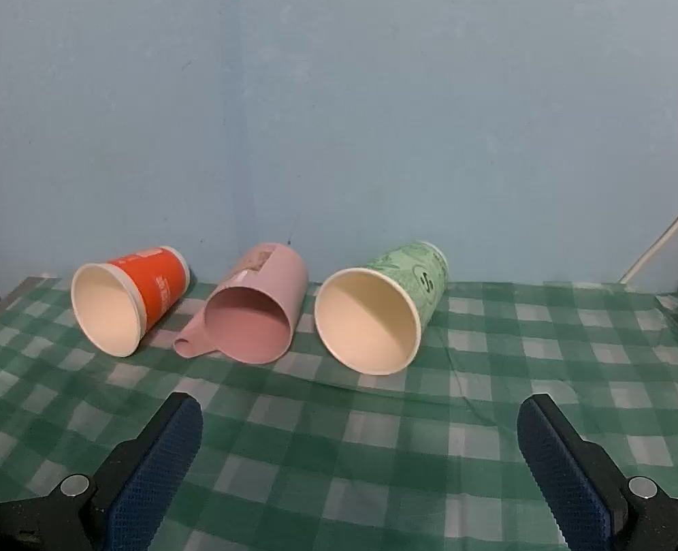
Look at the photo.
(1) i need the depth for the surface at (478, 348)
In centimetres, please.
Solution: 34.1 centimetres
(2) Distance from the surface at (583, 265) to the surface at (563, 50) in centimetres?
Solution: 22.8 centimetres
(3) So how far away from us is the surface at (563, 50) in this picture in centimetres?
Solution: 30.7 centimetres
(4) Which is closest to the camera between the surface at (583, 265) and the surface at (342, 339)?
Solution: The surface at (342, 339)
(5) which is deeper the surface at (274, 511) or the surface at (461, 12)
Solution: The surface at (461, 12)
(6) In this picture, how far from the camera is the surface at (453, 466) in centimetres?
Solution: 23.5 centimetres
